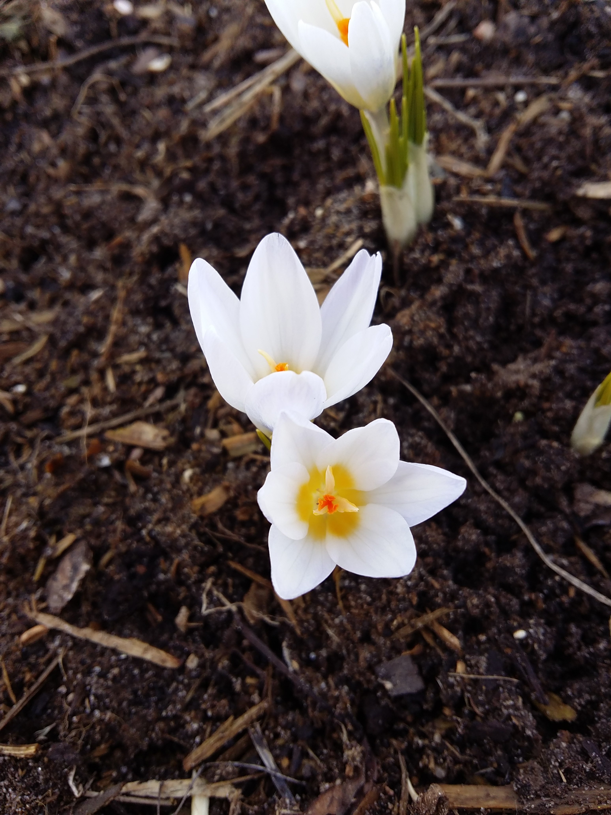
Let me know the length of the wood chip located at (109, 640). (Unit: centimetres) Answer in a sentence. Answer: A ruler laid along the wood chip located at (109, 640) would read about 4.2 centimetres.
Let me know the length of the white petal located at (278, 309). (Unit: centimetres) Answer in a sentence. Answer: A ruler laid along the white petal located at (278, 309) would read about 3.3 centimetres.
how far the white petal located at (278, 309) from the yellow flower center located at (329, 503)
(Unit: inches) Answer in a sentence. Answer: The segment joining the white petal located at (278, 309) and the yellow flower center located at (329, 503) has a length of 2.0 inches.
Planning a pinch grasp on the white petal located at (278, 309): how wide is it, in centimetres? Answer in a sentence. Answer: Side to side, the width of the white petal located at (278, 309) is about 1.9 centimetres.
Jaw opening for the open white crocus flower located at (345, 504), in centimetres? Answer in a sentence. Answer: In reality, the open white crocus flower located at (345, 504) is 4.4 centimetres wide.
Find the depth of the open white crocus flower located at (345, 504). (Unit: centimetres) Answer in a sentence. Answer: From the lens, the open white crocus flower located at (345, 504) is about 19.4 centimetres away.
